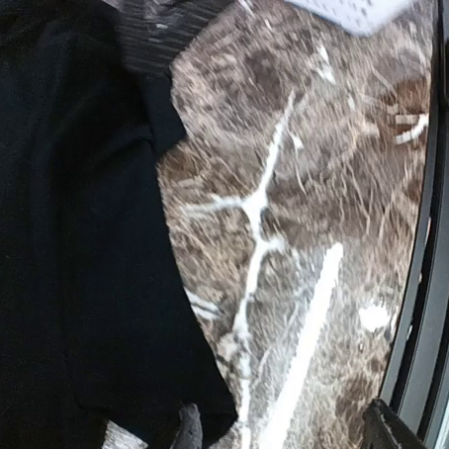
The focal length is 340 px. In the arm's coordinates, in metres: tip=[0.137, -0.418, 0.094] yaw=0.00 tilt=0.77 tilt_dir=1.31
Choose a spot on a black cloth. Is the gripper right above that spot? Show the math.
Black cloth: pixel (84, 335)
Going straight down, the gripper lands at: (244, 387)
Offset right in the image ≈ -0.087 m
Offset up in the image ≈ 0.023 m
Image right, in the arm's axes = (cos(yaw), sin(yaw)) = (cos(0.00), sin(0.00)) = (1.000, 0.000)
Image up, in the arm's axes = (-sin(yaw), cos(yaw)) = (0.000, 1.000)
Move = offset right * image right + offset up * image up = -0.087 * (1.000, 0.000) + 0.023 * (0.000, 1.000) = (-0.087, 0.023) m
New position = tip + move = (0.137, -0.418) + (-0.087, 0.023) = (0.050, -0.395) m
Distance to move = sqrt((-0.087)^2 + 0.023^2) = 0.090 m
Lined up (within 0.02 m)? 0.090 >= 0.02, so no
